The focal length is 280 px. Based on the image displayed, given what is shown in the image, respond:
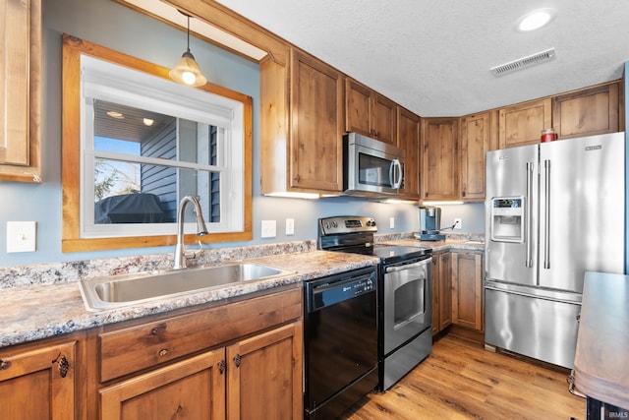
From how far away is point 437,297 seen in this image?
8.89 feet

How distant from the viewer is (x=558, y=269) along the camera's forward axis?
2184 millimetres

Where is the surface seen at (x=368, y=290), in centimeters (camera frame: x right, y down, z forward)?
(34, 51, 179)

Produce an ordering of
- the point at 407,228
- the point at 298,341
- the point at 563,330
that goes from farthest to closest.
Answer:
the point at 407,228 → the point at 563,330 → the point at 298,341

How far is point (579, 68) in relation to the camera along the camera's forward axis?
7.01 feet

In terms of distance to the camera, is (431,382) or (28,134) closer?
(28,134)

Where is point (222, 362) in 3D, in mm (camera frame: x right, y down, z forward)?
(-364, 604, 1114)

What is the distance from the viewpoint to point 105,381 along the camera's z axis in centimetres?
87

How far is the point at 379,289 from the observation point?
191 cm

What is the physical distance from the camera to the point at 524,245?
2.34 m

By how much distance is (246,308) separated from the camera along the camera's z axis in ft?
3.91

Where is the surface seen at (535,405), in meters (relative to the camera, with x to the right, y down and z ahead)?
(1.42, 1.26, 1.81)

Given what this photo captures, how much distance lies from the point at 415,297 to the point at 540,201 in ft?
4.17

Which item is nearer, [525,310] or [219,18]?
[219,18]

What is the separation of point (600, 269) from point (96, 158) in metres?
3.31

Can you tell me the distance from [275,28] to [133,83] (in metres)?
0.87

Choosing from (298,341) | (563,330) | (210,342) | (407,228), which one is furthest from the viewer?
(407,228)

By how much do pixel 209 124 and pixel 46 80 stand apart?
0.79 meters

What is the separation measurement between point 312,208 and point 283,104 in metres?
0.85

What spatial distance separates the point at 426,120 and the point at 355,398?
113 inches

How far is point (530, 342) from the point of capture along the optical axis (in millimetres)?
2322

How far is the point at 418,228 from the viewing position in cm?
373
